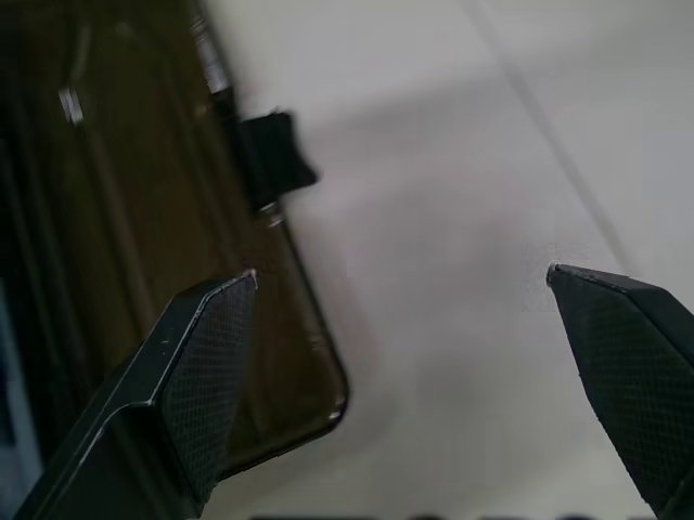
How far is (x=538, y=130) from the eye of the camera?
0.211 meters

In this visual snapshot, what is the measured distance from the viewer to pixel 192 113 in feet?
0.566

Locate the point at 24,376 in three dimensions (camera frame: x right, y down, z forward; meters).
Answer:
(-0.099, 0.037, 0.132)

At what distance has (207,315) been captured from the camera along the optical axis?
0.074 meters

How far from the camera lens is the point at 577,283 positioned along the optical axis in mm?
91

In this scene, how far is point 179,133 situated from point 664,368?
169 millimetres

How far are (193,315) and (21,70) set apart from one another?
0.528 feet

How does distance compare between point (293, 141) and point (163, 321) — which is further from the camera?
point (293, 141)

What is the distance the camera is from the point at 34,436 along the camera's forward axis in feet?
0.411

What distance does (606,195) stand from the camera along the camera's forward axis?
8.19 inches

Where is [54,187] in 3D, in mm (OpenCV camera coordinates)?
(-106, -26, 156)

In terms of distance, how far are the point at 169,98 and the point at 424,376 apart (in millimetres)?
147

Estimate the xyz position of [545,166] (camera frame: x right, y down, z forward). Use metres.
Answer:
(0.098, -0.045, 0.205)

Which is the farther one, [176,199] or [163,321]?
[176,199]

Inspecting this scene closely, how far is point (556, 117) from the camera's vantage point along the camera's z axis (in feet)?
0.711

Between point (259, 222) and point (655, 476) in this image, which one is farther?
point (259, 222)

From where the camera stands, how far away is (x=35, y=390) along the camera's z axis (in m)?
0.131

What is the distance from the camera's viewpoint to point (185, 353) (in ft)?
0.215

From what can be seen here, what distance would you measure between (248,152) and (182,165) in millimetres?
26

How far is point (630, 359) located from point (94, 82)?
19.7cm

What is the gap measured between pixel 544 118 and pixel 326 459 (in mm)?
190
